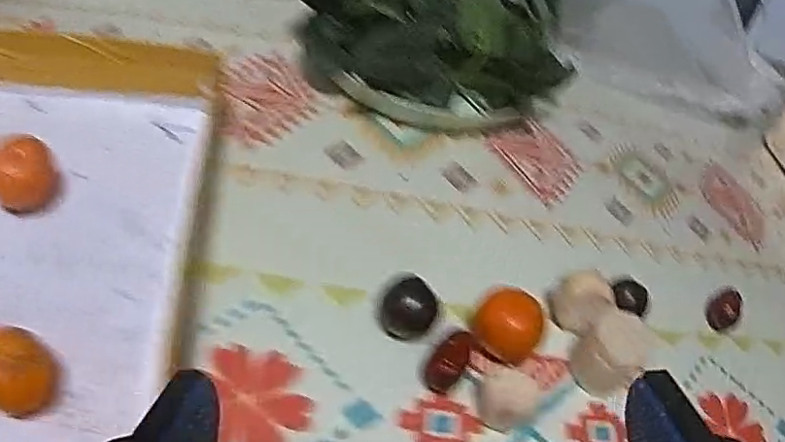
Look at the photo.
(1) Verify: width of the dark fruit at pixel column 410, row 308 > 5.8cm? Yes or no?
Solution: no
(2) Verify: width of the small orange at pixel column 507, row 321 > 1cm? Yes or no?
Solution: yes
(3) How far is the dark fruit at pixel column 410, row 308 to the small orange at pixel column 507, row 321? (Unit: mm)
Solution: 44mm
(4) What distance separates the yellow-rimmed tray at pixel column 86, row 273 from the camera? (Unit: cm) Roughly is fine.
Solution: 24cm
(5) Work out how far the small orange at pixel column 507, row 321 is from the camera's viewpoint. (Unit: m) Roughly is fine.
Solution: 0.26m
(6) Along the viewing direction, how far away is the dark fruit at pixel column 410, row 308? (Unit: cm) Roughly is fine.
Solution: 26cm
